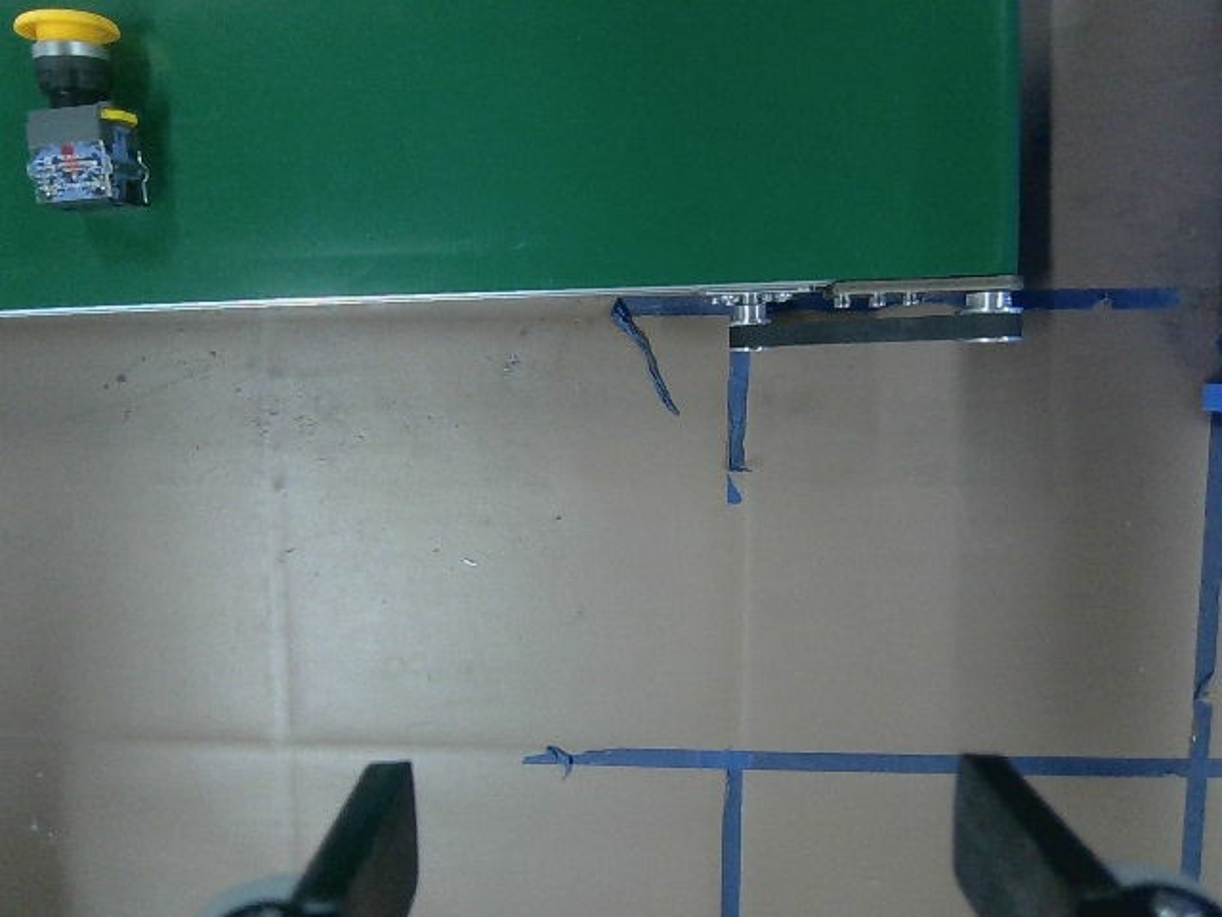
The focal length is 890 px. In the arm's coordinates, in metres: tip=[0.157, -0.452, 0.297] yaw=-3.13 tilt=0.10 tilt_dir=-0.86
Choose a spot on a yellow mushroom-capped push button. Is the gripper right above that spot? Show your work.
Yellow mushroom-capped push button: at (31, 29)
Going straight down, the gripper lands at: (679, 550)
Offset right in the image ≈ -0.275 m
Offset up in the image ≈ 0.241 m
Image right, in the arm's axes = (cos(yaw), sin(yaw)) = (cos(-3.13), sin(-3.13)) = (-1.000, -0.012)
Image up, in the arm's axes = (-sin(yaw), cos(yaw)) = (0.012, -1.000)
Move = offset right · image right + offset up · image up = -0.275 · (-1.000, -0.012) + 0.241 · (0.012, -1.000) = (0.278, -0.238) m
Target = tip + move = (0.157, -0.452) + (0.278, -0.238) = (0.435, -0.690) m
Length of the move = √(0.278² + (-0.238)²) = 0.366 m
Lined up (within 0.02 m)? 0.366 ≥ 0.02, so no
